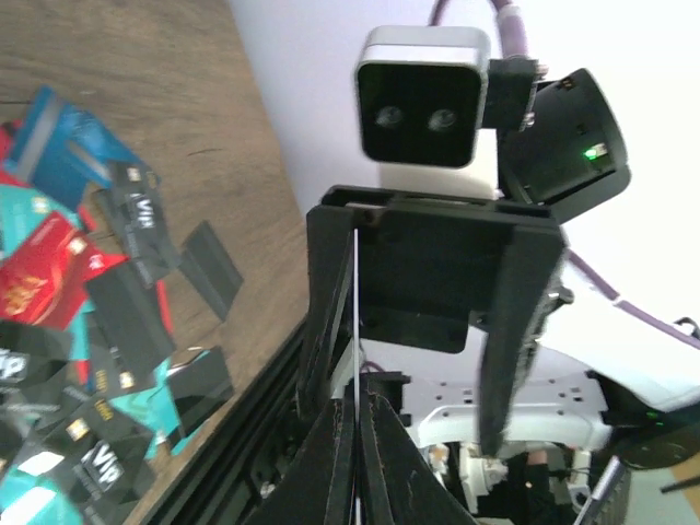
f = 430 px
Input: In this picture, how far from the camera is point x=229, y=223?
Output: Roughly 49.6 cm.
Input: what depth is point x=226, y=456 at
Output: Roughly 40.7 cm.
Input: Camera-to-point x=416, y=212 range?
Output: Roughly 16.5 cm.
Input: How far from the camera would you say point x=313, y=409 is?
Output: Roughly 12.8 cm.
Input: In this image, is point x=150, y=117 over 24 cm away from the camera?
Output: Yes.
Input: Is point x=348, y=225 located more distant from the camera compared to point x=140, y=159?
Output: No.
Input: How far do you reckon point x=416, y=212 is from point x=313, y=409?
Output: Roughly 8.2 cm.
